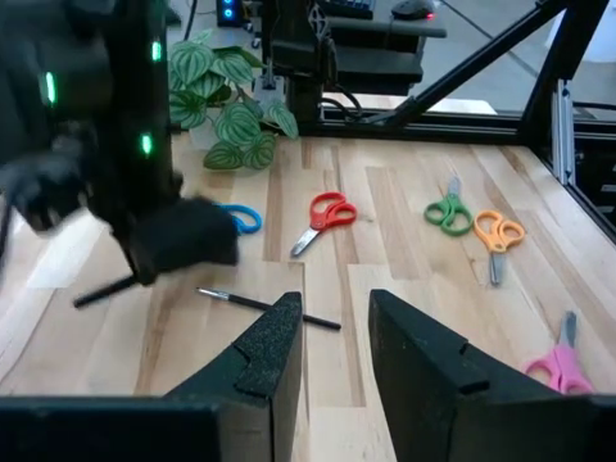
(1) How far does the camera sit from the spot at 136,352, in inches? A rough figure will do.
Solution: 13
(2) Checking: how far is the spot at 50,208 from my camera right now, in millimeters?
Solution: 246
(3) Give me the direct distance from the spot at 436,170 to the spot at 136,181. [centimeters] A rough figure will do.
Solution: 43
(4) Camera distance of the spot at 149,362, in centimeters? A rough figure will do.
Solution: 33
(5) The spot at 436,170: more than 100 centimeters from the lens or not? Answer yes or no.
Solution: no
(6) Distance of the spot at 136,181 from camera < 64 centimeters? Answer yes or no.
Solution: yes
